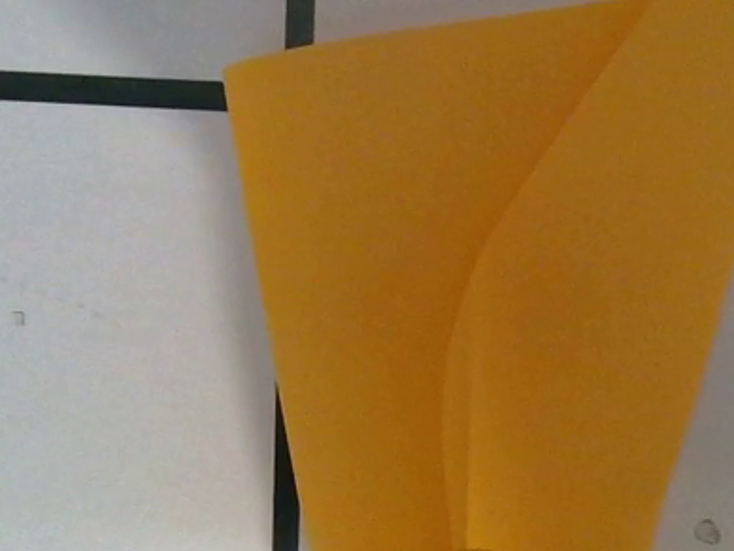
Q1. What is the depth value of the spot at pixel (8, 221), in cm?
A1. 11 cm from the camera.

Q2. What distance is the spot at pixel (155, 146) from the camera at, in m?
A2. The camera is 0.11 m from the spot at pixel (155, 146).

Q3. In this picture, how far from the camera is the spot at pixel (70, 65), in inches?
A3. Its depth is about 4 in.

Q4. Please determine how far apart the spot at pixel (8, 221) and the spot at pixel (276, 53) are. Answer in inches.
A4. ~2 in

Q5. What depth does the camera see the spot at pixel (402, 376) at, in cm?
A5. Approximately 11 cm.

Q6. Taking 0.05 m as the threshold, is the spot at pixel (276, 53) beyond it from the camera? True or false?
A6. True

